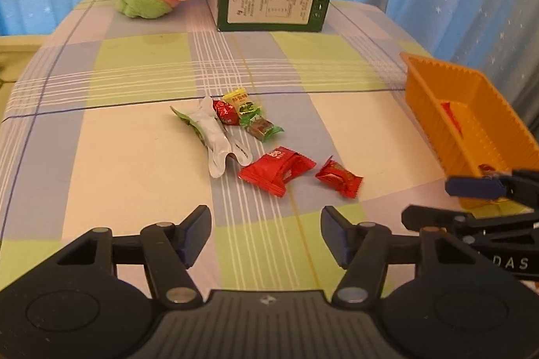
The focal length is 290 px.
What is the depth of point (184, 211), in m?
0.254
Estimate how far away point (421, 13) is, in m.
0.808
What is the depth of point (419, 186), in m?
0.318
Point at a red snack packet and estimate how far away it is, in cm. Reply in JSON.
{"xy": [332, 174], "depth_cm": 29.1}
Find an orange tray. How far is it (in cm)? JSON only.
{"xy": [496, 138], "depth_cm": 39.4}
